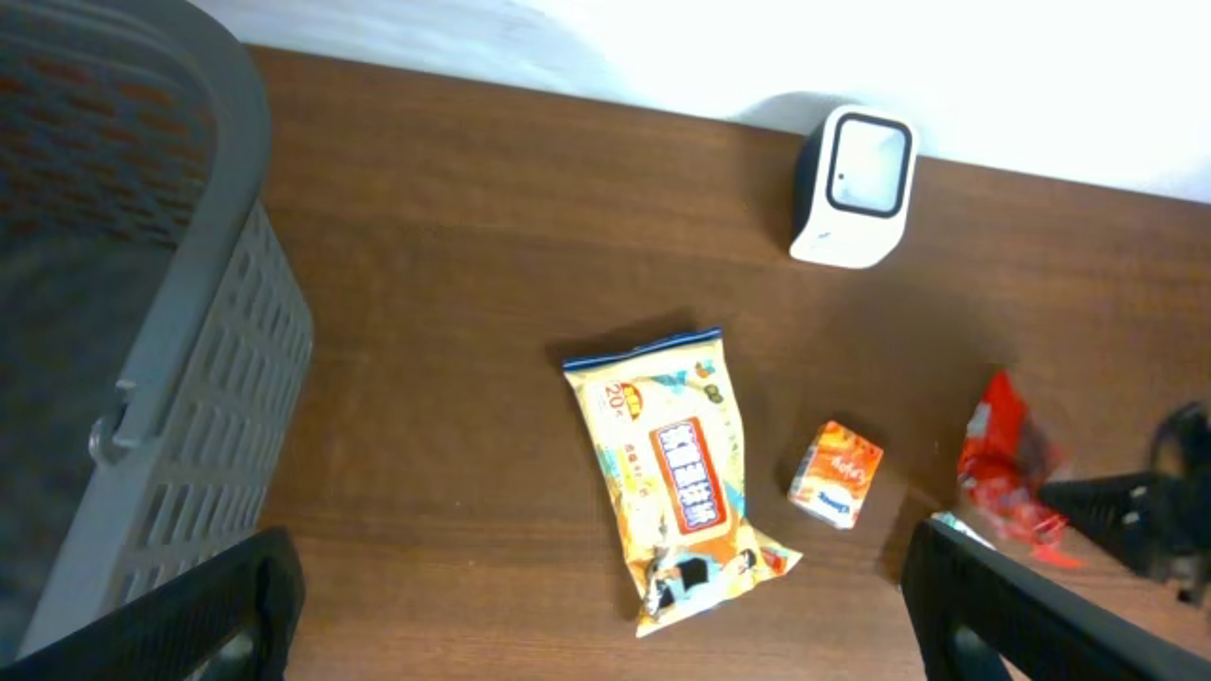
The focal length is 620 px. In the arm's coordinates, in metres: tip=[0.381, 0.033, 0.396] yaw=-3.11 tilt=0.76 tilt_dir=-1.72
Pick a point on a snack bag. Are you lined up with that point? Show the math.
Snack bag: pixel (653, 390)
Spot straight below the gripper: (517, 530)
Gap right in the picture ≈ 0.103 m
Gap up in the picture ≈ 0.111 m
Picture right, in the arm's axes = (cos(yaw), sin(yaw)) = (cos(-3.11), sin(-3.11)) = (-1.000, -0.032)
Picture up, in the arm's axes = (-sin(yaw), cos(yaw)) = (0.032, -1.000)
Move = gap right × picture right + gap up × picture up = 0.103 × (-1.000, -0.032) + 0.111 × (0.032, -1.000) = (-0.099, -0.114) m
Target = tip + move = (0.381, 0.033) + (-0.099, -0.114) = (0.282, -0.081) m
Length of the move = √((-0.099)² + (-0.114)²) = 0.151 m
Lined up (within 0.02 m)? 0.151 ≥ 0.02, so no
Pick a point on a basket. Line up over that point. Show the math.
Basket: pixel (144, 110)
Spot straight below the gripper: (517, 530)
Gap right in the picture ≈ -0.205 m
Gap up in the picture ≈ 0.202 m
Picture right, in the arm's axes = (cos(yaw), sin(yaw)) = (cos(-3.11), sin(-3.11)) = (-1.000, -0.032)
Picture up, in the arm's axes = (-sin(yaw), cos(yaw)) = (0.032, -1.000)
Move = gap right × picture right + gap up × picture up = -0.205 × (-1.000, -0.032) + 0.202 × (0.032, -1.000) = (0.211, -0.195) m
Target = tip + move = (0.381, 0.033) + (0.211, -0.195) = (0.592, -0.162) m
Length of the move = √(0.211² + (-0.195)²) = 0.287 m
Already lined up (within 0.02 m)? 0.287 ≥ 0.02, so no
